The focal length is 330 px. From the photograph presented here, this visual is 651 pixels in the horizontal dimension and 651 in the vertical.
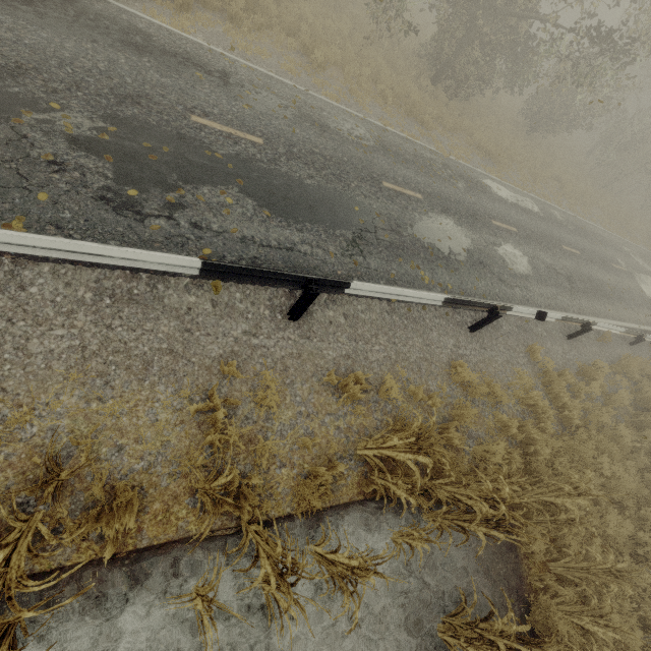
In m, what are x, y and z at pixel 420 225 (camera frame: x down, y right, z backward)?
(-2.82, 2.68, -9.17)

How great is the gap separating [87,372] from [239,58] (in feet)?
31.3

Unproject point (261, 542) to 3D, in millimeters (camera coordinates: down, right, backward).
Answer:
(2424, -710, -3633)

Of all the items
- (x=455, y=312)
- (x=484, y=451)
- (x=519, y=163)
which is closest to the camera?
(x=484, y=451)

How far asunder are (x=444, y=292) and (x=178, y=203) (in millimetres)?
6301

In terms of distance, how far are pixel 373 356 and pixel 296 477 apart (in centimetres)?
269

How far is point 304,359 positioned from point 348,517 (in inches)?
98.8

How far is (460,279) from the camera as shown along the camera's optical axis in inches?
352

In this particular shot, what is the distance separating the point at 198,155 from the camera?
6324mm

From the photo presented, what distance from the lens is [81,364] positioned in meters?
4.02

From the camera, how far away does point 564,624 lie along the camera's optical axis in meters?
5.08

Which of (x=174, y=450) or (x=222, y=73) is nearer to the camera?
(x=174, y=450)

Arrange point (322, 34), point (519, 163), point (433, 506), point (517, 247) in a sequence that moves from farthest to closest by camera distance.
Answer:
point (519, 163)
point (322, 34)
point (517, 247)
point (433, 506)

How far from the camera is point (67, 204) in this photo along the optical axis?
15.4 feet

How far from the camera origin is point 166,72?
7.06 metres

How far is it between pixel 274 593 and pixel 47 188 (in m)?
6.08

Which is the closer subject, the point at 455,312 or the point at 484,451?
the point at 484,451

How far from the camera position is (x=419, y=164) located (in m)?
11.2

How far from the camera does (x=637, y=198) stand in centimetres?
3180

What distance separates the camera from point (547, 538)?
6.25m

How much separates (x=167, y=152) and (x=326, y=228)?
3.32 meters

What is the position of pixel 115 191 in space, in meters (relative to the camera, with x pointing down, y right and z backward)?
(-2.11, -3.31, -5.13)

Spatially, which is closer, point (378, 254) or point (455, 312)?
point (378, 254)
